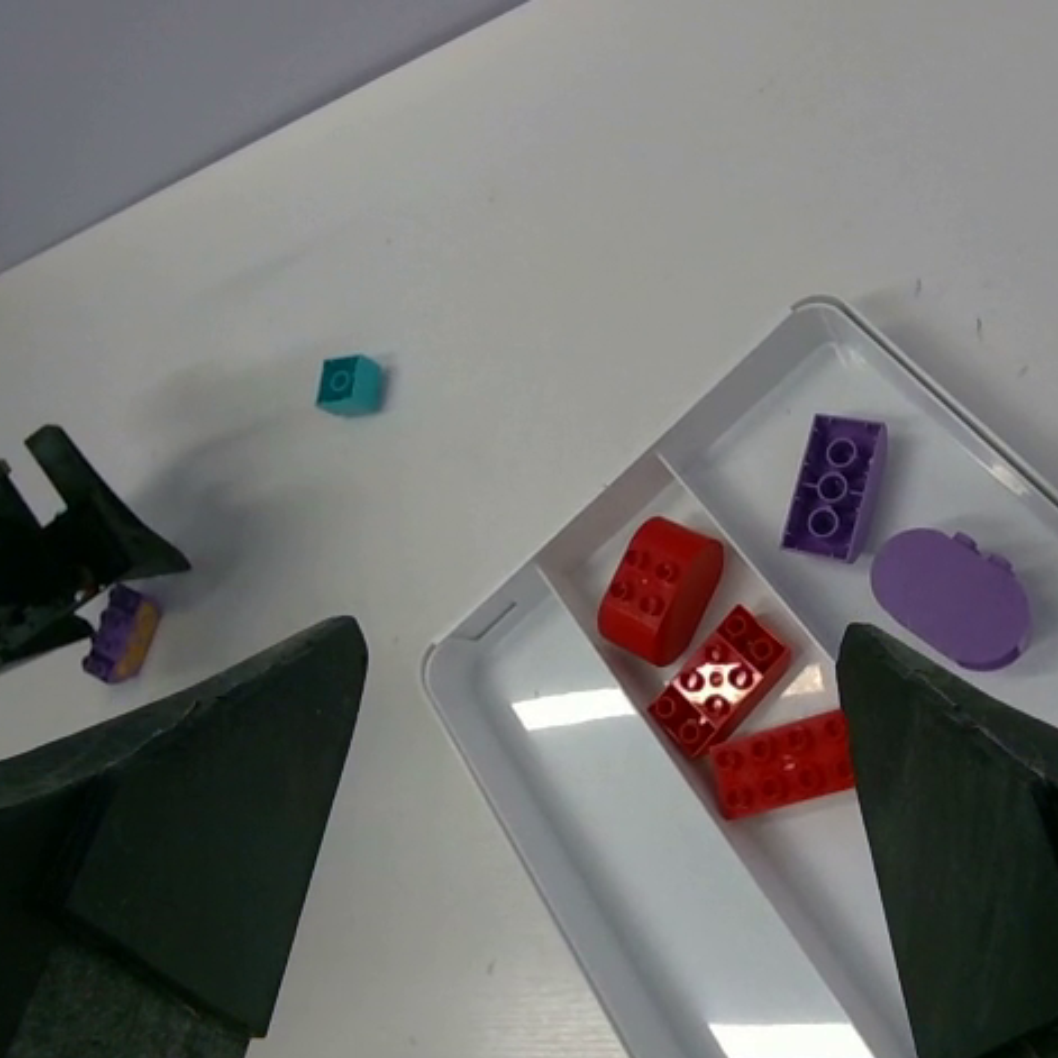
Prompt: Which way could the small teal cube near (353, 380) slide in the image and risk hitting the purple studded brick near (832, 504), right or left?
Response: right

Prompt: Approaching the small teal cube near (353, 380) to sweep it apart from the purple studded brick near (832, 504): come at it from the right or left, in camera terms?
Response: right

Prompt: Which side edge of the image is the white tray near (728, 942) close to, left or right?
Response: right

